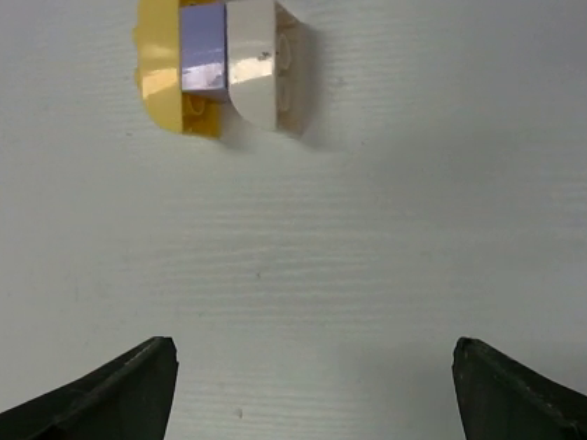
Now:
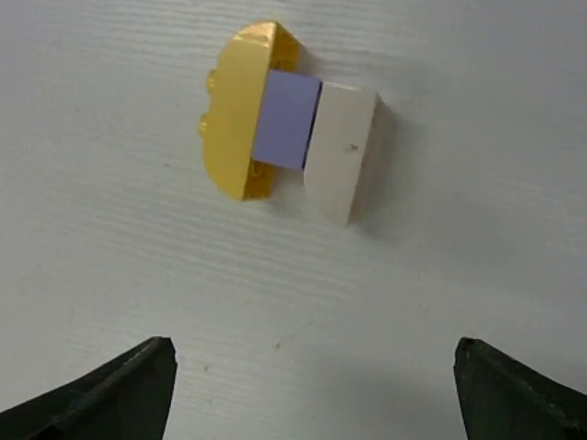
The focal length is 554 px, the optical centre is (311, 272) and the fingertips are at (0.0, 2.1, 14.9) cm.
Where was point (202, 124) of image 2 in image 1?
[137, 75]
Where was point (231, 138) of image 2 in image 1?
[161, 78]
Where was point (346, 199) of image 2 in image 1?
[271, 102]
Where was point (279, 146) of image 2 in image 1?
[203, 73]
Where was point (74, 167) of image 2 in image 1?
[51, 157]
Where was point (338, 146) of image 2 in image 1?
[252, 57]
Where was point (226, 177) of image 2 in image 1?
[165, 116]
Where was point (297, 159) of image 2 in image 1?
[220, 80]
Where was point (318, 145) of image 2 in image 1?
[235, 61]
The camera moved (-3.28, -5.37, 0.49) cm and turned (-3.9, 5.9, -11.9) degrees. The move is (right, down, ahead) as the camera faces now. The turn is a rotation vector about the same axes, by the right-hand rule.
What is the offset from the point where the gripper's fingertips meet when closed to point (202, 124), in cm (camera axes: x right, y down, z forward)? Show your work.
Same point in image 1: (137, 75)
Lens distortion: small
Corrected for the turn = (137, 75) rotated by (3.9, -5.9, 11.9) degrees = (118, -17)
Shift in y = -17 − 124 = -141 px
Pixels from centre = -17 − 272 = -289 px
Depth = (focal length × move down − pixels from centre × move ahead) ÷ shift = (554 × (-5.37) − (-289) × 0.49) ÷ (-141) = (-2974.98 − (-141.61)) ÷ (-141) = -2833.37 ÷ (-141) = 20.1 cm
Right of the camera = (x − centre x) × depth ÷ focal length = (202 − 311) × 20.1 ÷ 554 = -4.0 cm
Down from the camera = (y − centre y) × depth ÷ focal length = (124 − 272) × 20.1 ÷ 554 = -5.4 cm
From the fingertips = (right, down, depth) − fingertips = (-4.0, -5.4, 20.1) − (0.0, 2.1, 14.9) = (-4.0, -7.5, 5.2) cm
Between the fingers? no
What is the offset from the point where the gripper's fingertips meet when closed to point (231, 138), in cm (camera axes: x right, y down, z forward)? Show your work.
Same point in image 1: (161, 78)
Lens distortion: small
Corrected for the turn = (161, 78) rotated by (3.9, -5.9, 11.9) degrees = (143, -7)
Shift in y = -7 − 138 = -145 px
Pixels from centre = -7 − 272 = -279 px
Depth = (focal length × move down − pixels from centre × move ahead) ÷ shift = (554 × (-5.37) − (-279) × 0.49) ÷ (-145) = (-2974.98 − (-136.71)) ÷ (-145) = -2838.27 ÷ (-145) = 19.6 cm
Right of the camera = (x − centre x) × depth ÷ focal length = (231 − 311) × 19.6 ÷ 554 = -2.8 cm
Down from the camera = (y − centre y) × depth ÷ focal length = (138 − 272) × 19.6 ÷ 554 = -4.7 cm
From the fingertips = (right, down, depth) − fingertips = (-2.8, -4.7, 19.6) − (0.0, 2.1, 14.9) = (-2.8, -6.8, 4.7) cm
Between the fingers? no
